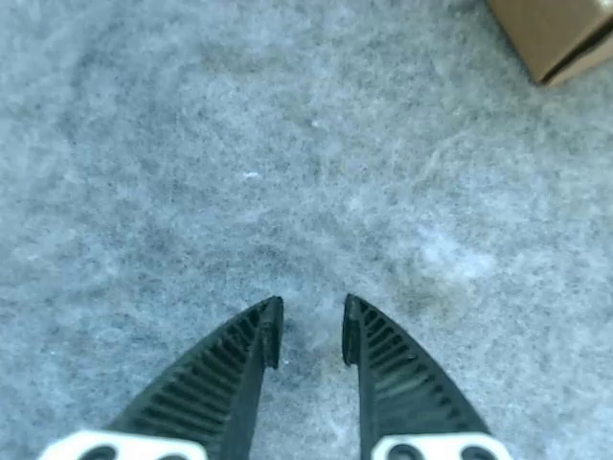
Prompt: Next: the spot at (192, 397) or the spot at (564, 179), which is closer to the camera? Return JSON.
Response: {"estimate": "spot at (192, 397)"}

Prompt: please estimate depth for the spot at (555, 228)
Answer in cm. Return JSON.
Response: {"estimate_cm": 14.3}

Prompt: Distance of the spot at (192, 397) relative to the spot at (555, 228) (cm)? Return JSON.
Response: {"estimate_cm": 12.2}

Prompt: how far the spot at (430, 243) from the spot at (564, 179)
Answer in cm. Return JSON.
Response: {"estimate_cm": 5.0}

Prompt: Work out how far the spot at (526, 82) is from the camera's viewpoint. Answer in cm. Return JSON.
Response: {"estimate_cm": 14.8}

Prompt: What is the direct line distance between the spot at (53, 196) and the spot at (302, 317) (cm)? Return JSON.
Response: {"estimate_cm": 9.1}

Prompt: Tell me the distance from the camera to the spot at (53, 196). Answer in cm. Return JSON.
Response: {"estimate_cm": 14.3}

